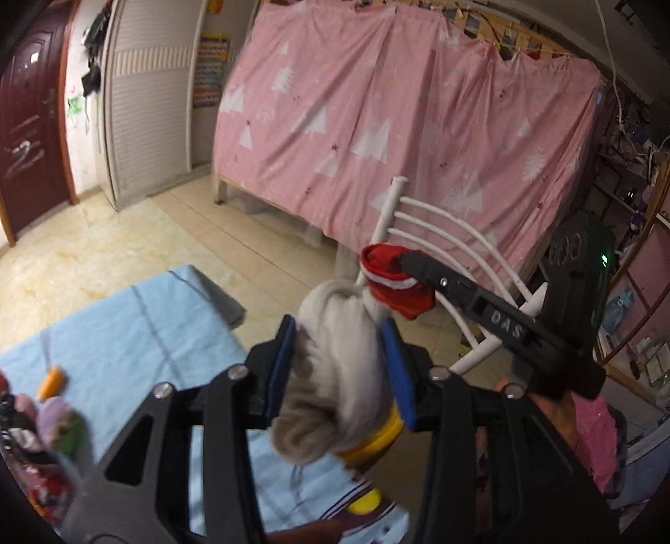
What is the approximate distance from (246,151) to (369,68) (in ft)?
2.90

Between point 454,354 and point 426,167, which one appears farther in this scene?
point 454,354

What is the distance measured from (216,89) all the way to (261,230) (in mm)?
1436

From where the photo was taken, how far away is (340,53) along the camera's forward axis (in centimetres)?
99.3

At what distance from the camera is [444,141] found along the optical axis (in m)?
1.03

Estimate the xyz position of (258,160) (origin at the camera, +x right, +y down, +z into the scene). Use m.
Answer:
(-0.481, -0.626, 1.403)

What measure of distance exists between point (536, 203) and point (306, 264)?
1.27m

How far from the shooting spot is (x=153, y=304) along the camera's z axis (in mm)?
246

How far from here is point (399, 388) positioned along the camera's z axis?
79 mm

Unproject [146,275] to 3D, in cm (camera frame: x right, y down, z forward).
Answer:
(-105.5, 6.2, 113.1)

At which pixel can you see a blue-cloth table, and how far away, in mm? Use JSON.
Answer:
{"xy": [125, 335], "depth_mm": 205}

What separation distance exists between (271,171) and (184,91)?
1.17 metres

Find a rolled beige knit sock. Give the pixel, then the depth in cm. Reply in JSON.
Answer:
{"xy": [339, 377], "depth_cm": 8.9}

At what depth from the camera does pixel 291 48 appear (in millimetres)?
1056

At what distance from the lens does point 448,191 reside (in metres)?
1.13

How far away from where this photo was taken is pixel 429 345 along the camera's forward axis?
4.000 ft

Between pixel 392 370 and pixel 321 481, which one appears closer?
pixel 392 370

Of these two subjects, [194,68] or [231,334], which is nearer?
[231,334]

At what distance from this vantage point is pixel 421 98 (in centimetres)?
93.8
